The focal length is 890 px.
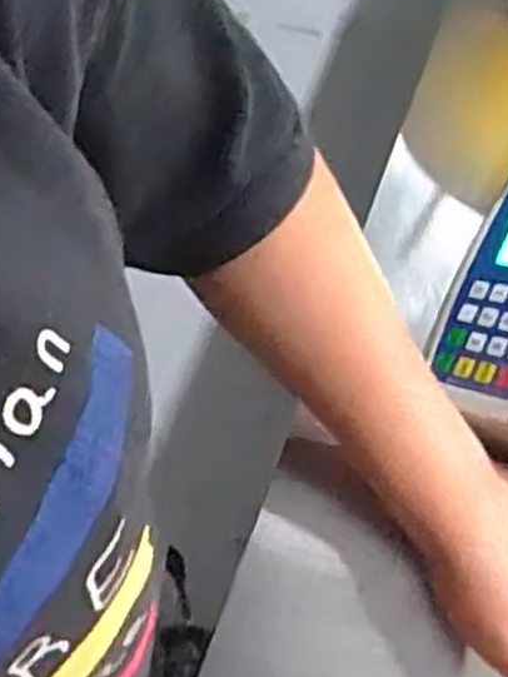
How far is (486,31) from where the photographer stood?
67.5cm

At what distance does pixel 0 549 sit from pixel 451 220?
47.9 centimetres

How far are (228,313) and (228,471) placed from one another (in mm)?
376

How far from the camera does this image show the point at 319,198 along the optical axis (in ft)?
1.257

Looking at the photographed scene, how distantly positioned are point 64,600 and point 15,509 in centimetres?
3.0

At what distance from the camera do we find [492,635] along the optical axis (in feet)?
1.354

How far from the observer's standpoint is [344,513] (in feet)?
1.751

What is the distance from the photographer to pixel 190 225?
381 mm

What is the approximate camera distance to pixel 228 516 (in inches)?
29.44

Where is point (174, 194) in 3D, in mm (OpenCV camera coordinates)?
(-32, -60, 371)

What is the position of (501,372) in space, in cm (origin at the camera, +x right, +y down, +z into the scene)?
(12.9, 1.7, 45.9)

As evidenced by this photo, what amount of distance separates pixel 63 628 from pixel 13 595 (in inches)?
0.96

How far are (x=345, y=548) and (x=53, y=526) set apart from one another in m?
0.350

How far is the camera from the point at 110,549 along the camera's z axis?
0.209 m

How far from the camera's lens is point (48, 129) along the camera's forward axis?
19.7 centimetres

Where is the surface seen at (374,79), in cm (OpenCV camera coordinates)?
(27.8, -59.9, 198.6)

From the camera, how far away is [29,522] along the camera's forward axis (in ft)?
0.610
